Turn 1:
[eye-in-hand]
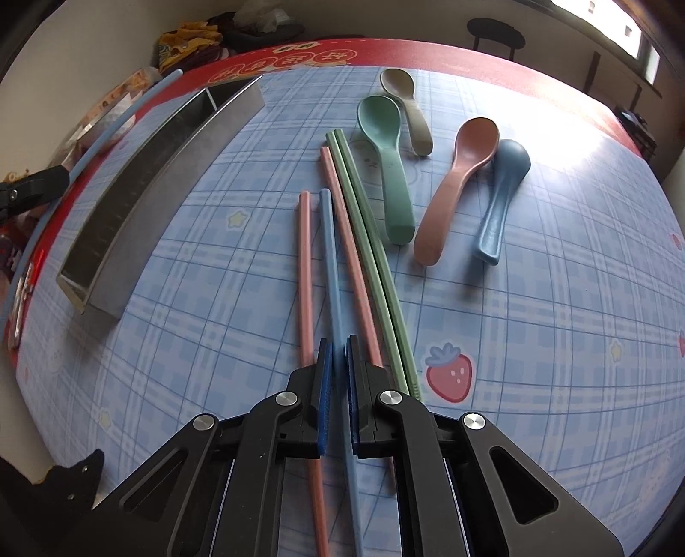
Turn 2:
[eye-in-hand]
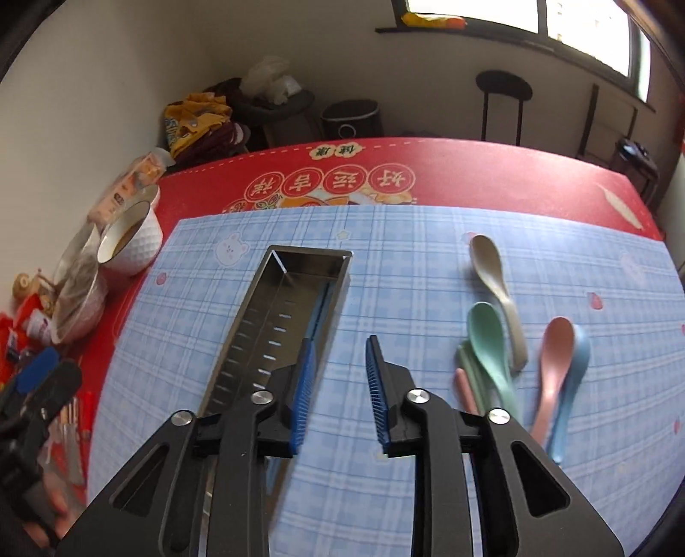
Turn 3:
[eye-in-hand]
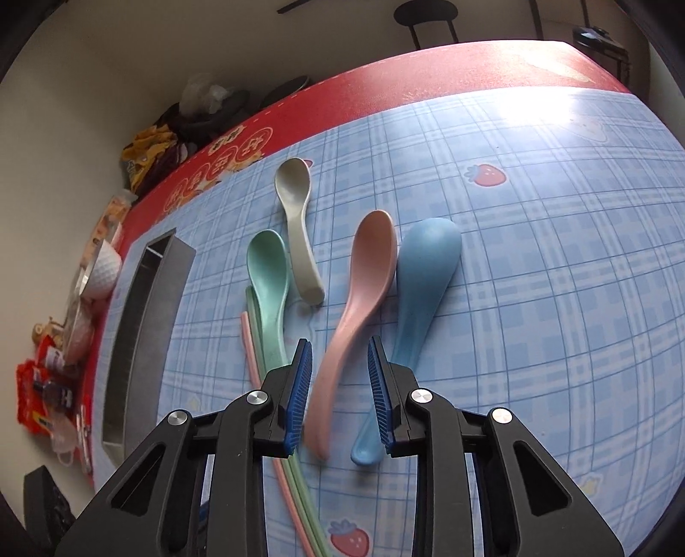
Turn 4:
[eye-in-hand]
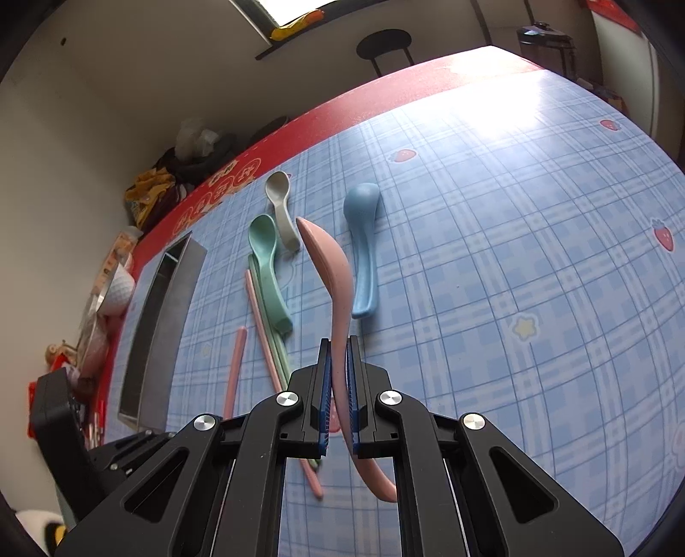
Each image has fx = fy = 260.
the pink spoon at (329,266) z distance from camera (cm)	11.6
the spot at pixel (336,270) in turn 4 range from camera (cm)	11.6
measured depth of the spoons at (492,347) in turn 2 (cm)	20.3
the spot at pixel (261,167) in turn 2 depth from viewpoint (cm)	47.2
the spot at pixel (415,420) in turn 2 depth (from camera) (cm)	6.9
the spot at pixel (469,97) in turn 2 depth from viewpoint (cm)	80.6
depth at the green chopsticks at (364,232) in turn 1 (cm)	15.1
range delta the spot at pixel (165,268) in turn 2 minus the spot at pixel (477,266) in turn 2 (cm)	12.1
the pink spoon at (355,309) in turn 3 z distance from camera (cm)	14.4
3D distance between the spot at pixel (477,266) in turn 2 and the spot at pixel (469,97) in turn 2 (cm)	103.5
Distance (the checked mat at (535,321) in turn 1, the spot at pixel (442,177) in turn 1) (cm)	11.5
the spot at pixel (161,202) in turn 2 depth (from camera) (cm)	51.1
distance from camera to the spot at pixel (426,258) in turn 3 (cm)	13.3
